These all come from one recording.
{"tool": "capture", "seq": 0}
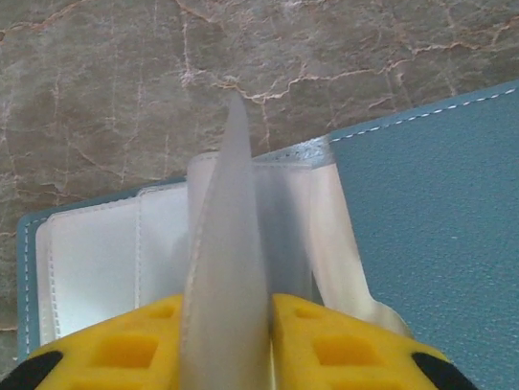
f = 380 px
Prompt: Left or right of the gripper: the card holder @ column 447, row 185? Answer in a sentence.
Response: To center on the card holder @ column 447, row 185, the arm must translate right.

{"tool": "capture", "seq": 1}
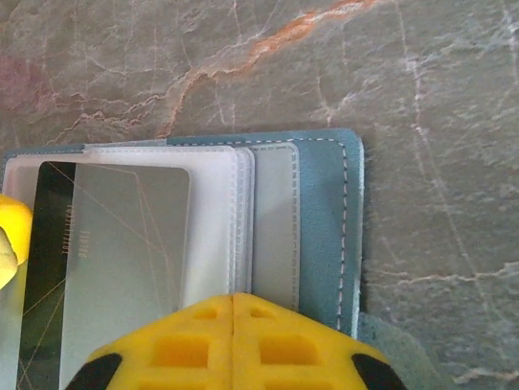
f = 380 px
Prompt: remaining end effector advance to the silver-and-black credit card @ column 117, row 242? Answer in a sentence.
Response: The forward offset of the silver-and-black credit card @ column 117, row 242 from the gripper's fingertips along the tool axis is 21 millimetres.

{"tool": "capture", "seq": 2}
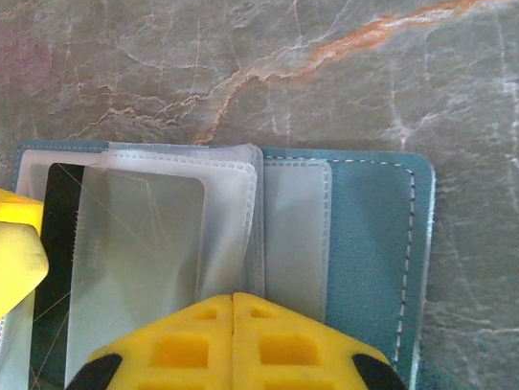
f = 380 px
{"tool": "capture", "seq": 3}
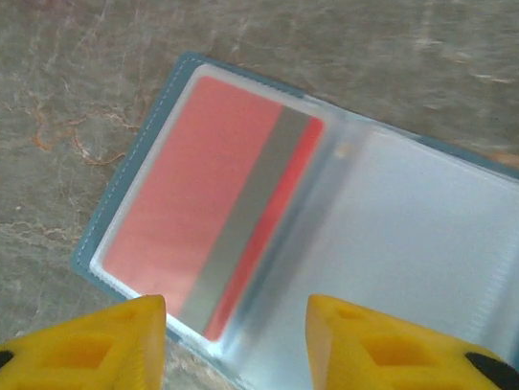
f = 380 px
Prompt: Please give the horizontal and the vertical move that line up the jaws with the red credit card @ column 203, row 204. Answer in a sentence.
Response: You point straight at the red credit card @ column 203, row 204 after moving 12 millimetres left and 1 millimetre up.

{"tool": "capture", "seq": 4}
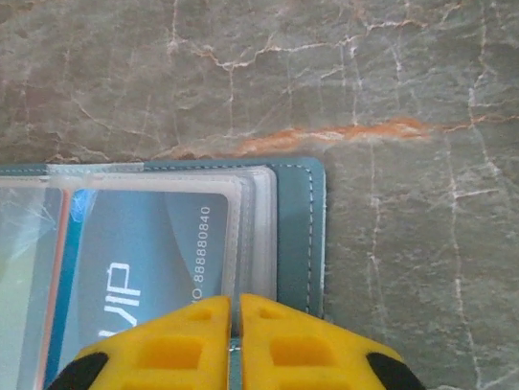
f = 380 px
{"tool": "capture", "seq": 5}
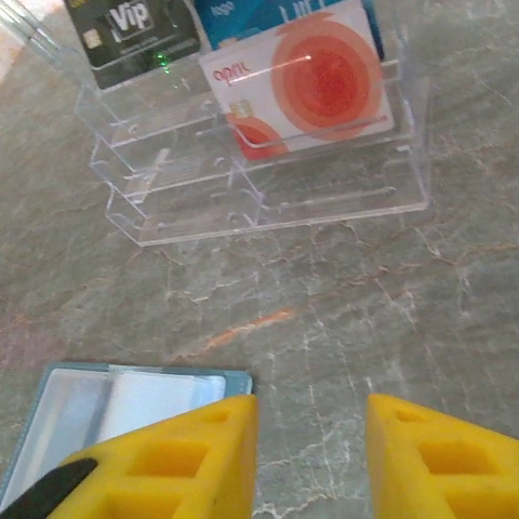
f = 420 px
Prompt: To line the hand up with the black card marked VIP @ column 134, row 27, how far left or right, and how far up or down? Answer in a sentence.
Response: The lateral and vertical move bringing the gripper in line with the black card marked VIP @ column 134, row 27 is 101 millimetres left and 85 millimetres up.

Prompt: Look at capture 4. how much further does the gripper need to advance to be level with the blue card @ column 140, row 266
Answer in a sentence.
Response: Ignoring sideways offset, the blue card @ column 140, row 266 is ahead of the fingertips along the approach axis by 17 millimetres.

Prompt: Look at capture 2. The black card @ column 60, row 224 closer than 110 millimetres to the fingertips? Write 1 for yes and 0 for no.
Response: 1

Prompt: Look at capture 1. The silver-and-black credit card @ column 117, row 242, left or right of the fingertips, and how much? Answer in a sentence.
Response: The left-right offset of the silver-and-black credit card @ column 117, row 242 with respect to the end effector is 35 millimetres left.

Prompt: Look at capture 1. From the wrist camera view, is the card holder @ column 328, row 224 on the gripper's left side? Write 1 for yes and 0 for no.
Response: 0

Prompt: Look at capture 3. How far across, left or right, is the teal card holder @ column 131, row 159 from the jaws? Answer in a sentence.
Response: The left/right displacement of the teal card holder @ column 131, row 159 relative to the tool tip is 45 millimetres left.

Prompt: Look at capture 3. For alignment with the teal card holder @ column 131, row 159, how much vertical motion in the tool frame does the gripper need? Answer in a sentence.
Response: The gripper-frame vertical offset from the gripper line to the teal card holder @ column 131, row 159 comes out to 7 millimetres up.

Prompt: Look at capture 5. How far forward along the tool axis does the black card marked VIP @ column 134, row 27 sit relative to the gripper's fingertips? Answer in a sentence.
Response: The axial distance from the jaws to the black card marked VIP @ column 134, row 27 is 202 millimetres.

